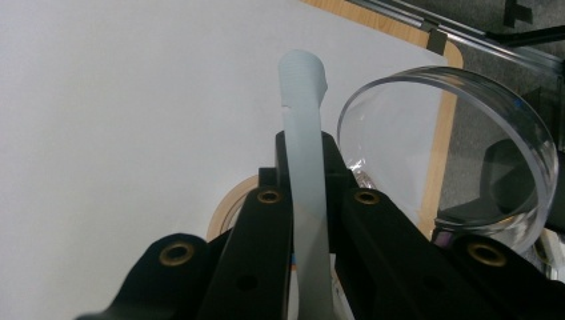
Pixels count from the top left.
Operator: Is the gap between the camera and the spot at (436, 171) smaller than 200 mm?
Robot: No
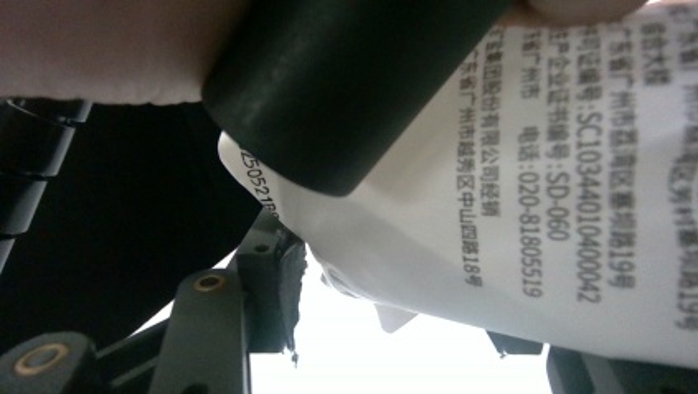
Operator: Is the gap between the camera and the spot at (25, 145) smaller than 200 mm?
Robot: Yes
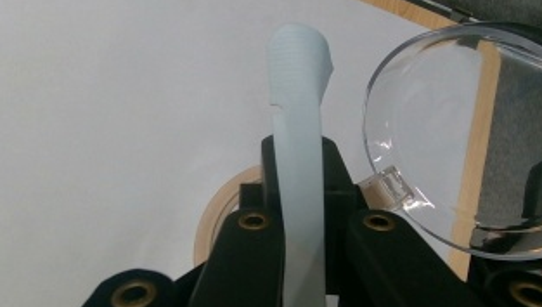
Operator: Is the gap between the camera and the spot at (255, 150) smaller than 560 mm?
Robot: Yes
